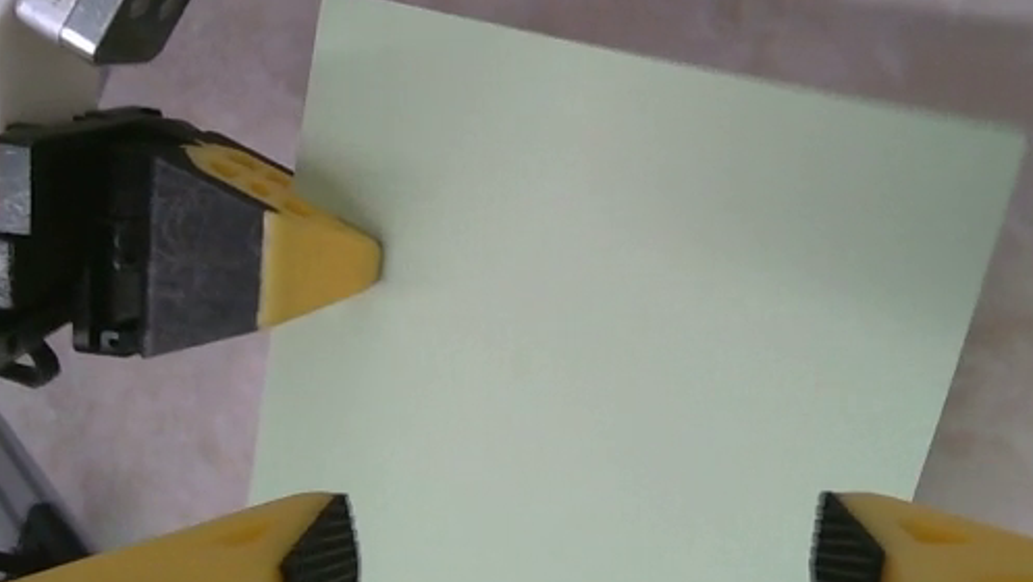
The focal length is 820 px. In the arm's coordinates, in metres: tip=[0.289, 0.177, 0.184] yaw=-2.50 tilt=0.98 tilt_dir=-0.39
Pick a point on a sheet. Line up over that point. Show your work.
Sheet: pixel (624, 341)
Where the gripper would land: (961, 519)
Offset right in the image: about -0.060 m
Offset up in the image: about 0.045 m
Image right, in the arm's axes = (cos(yaw), sin(yaw)) = (cos(-2.50), sin(-2.50)) = (-0.801, -0.598)
Image up, in the arm's axes = (-sin(yaw), cos(yaw)) = (0.598, -0.801)
Move = offset right * image right + offset up * image up = -0.060 * (-0.801, -0.598) + 0.045 * (0.598, -0.801) = (0.075, 0.000) m
Goal = tip + move = (0.289, 0.177) + (0.075, 0.000) = (0.364, 0.177) m
Distance to move = sqrt(0.075^2 + 0.000^2) = 0.075 m
Lined up to begin with (within 0.02 m)? 0.075 >= 0.02, so no
